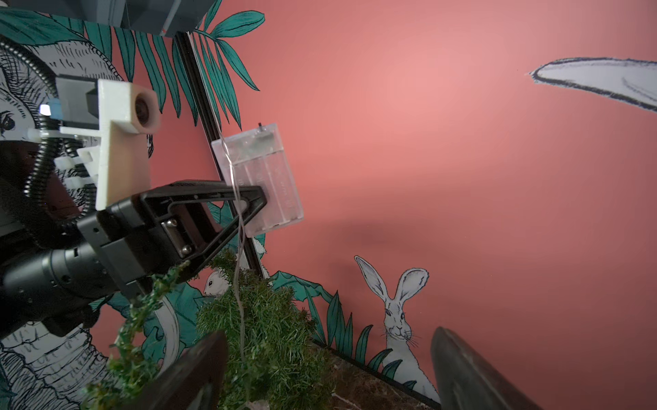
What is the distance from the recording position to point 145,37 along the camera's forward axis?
633 millimetres

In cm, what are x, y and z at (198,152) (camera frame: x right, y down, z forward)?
(-40.4, -17.3, 73.1)

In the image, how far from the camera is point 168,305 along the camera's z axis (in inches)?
25.99

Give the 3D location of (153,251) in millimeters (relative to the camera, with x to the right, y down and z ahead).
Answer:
(-120, 26, 160)

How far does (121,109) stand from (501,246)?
0.457 meters

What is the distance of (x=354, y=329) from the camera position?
0.614 metres

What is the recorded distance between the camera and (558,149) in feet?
0.911

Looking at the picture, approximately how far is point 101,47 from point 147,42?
0.112 meters

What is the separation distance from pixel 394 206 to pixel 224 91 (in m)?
0.584

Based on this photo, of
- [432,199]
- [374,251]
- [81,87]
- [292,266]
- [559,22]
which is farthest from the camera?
[292,266]

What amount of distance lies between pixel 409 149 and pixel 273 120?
1.166ft

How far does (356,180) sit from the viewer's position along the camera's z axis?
0.478 m

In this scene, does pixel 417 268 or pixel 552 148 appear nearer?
pixel 552 148

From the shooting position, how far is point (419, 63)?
1.136 ft

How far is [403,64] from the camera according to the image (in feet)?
1.181

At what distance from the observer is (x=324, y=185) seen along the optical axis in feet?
1.767

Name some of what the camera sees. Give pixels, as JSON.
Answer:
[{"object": "string light", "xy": [259, 183]}]

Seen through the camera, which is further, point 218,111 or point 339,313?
point 218,111
